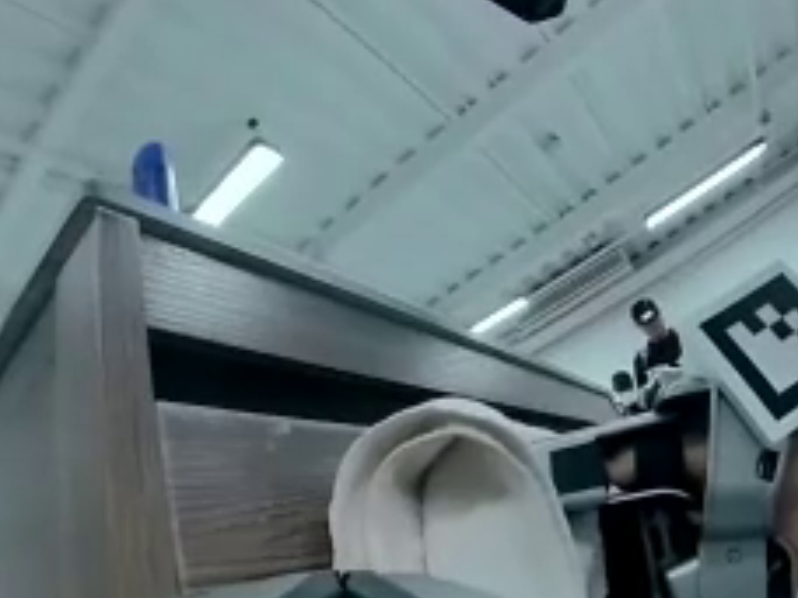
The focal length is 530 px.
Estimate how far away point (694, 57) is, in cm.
312.4
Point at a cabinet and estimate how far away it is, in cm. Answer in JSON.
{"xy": [54, 445], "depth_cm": 20.0}
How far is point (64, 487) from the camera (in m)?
0.18
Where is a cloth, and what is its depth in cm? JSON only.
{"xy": [449, 494], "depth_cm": 20.4}
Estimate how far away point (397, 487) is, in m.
0.20
